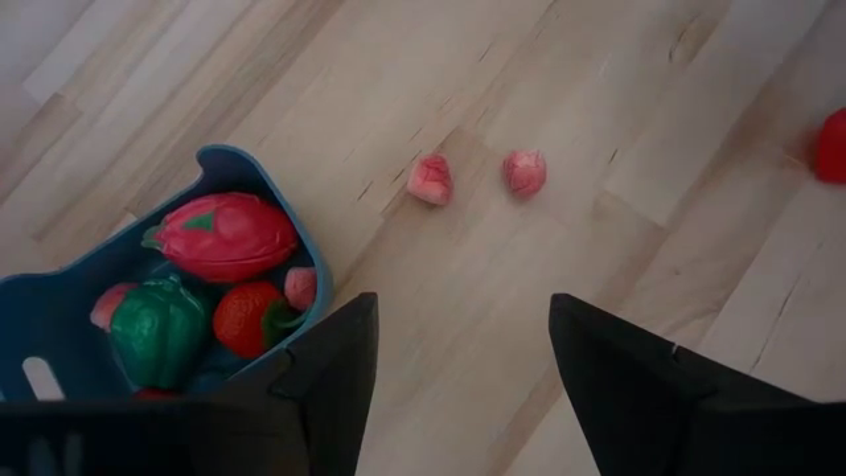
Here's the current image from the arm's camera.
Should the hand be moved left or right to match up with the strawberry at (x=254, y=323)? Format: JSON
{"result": "left"}

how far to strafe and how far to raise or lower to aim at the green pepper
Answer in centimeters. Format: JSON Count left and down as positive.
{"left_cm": 14.4, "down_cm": 5.5}

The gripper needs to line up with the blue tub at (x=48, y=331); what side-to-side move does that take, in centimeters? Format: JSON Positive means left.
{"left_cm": 20.9}

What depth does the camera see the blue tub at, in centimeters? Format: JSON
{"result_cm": 22.3}

